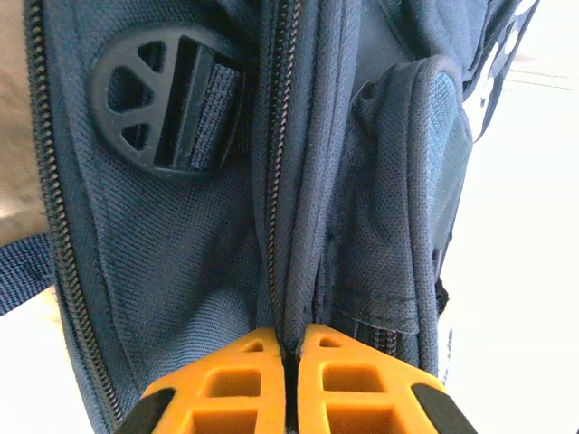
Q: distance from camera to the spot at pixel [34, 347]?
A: 11.9 centimetres
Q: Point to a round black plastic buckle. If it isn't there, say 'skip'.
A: [167, 108]
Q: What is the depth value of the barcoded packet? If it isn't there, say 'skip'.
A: skip
